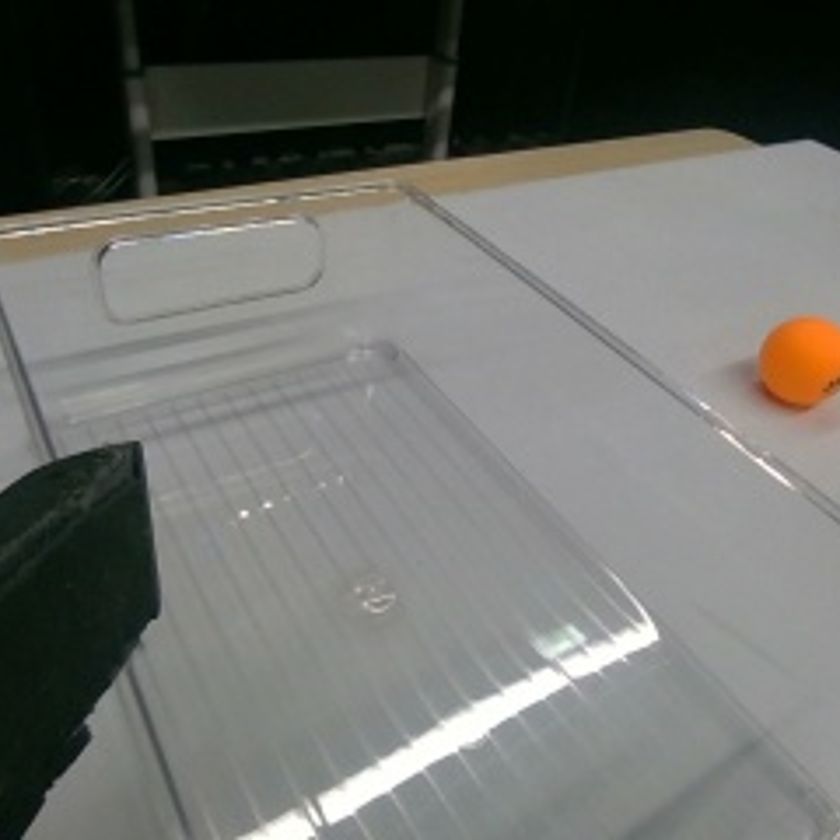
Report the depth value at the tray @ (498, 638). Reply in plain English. From the lens, the tray @ (498, 638) is about 24.0 cm away.
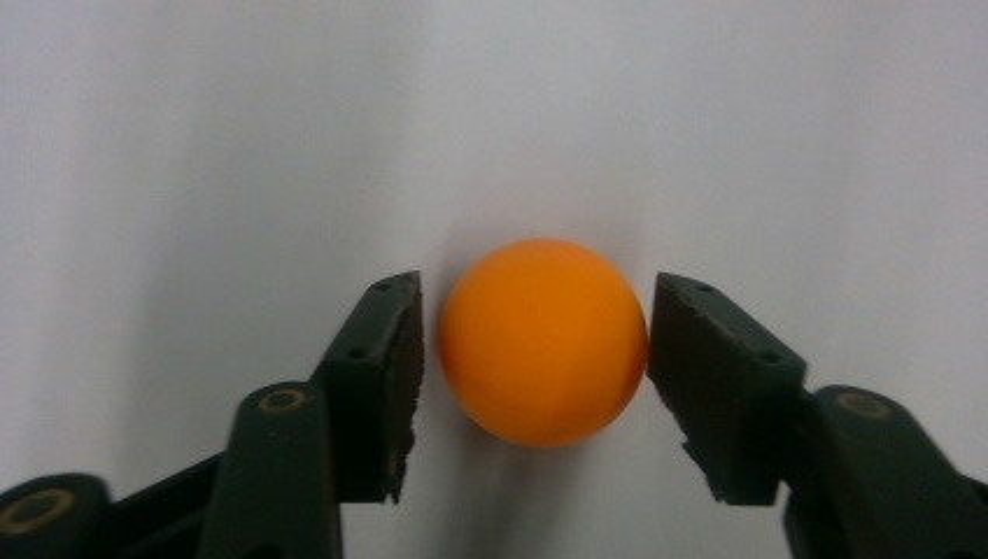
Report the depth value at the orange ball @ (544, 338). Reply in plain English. From the lens, the orange ball @ (544, 338) is about 7.9 cm away.
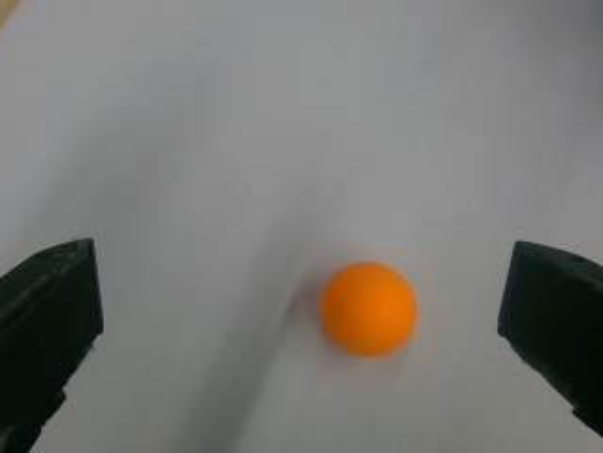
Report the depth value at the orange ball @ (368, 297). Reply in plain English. From the lens, the orange ball @ (368, 297) is about 16.4 cm away.
